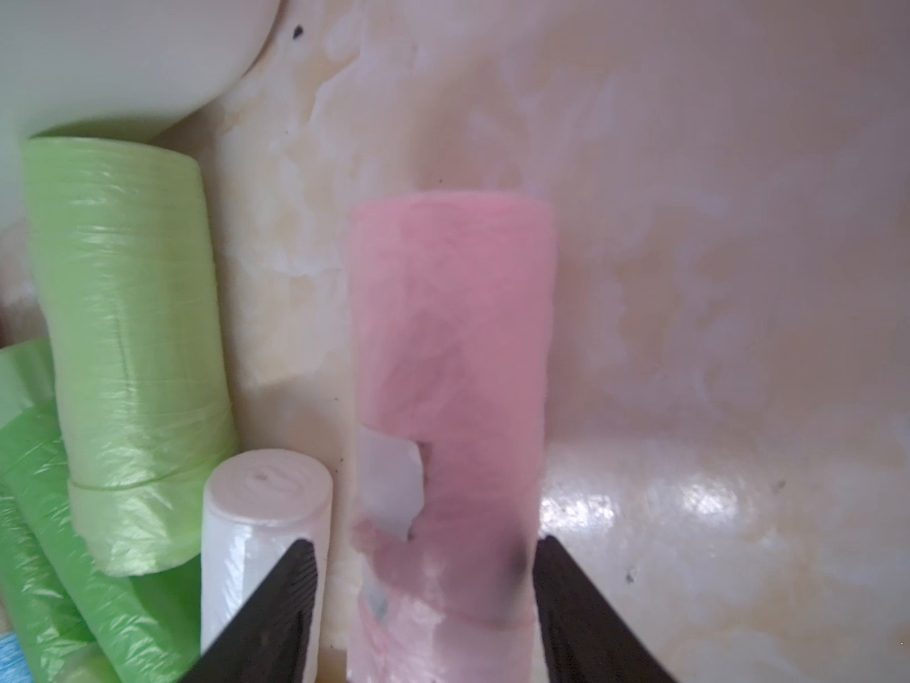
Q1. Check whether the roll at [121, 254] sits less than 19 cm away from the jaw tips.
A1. Yes.

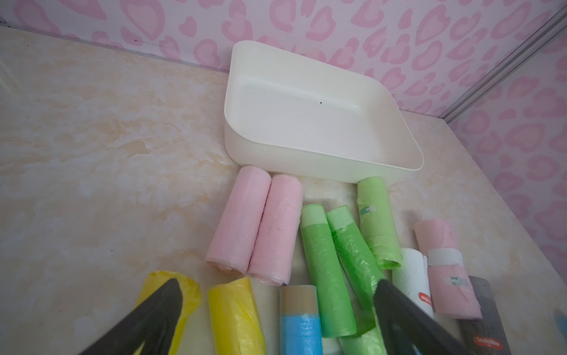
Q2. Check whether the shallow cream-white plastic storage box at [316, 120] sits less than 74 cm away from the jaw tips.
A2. Yes.

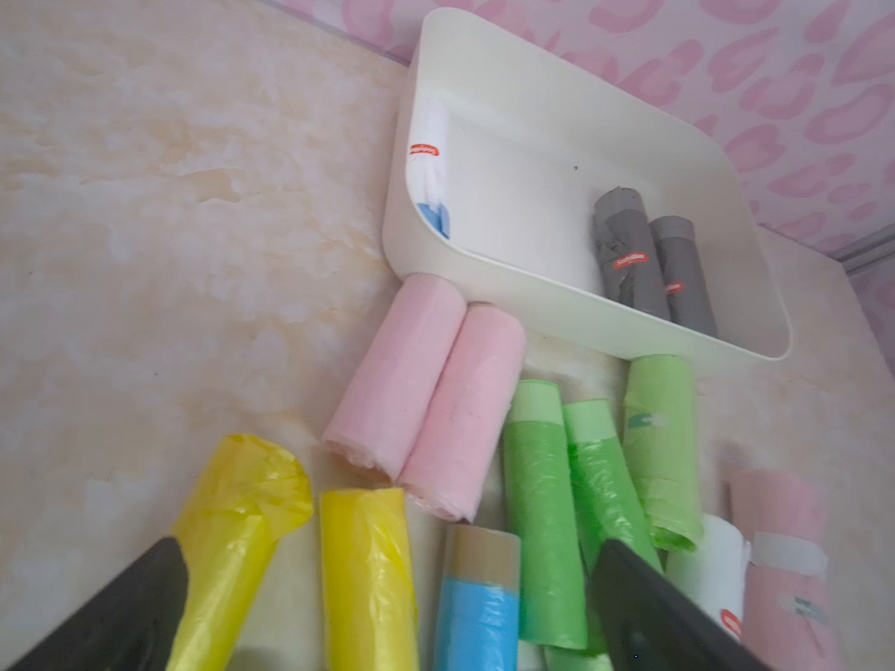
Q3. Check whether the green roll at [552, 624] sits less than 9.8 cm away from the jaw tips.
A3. No.

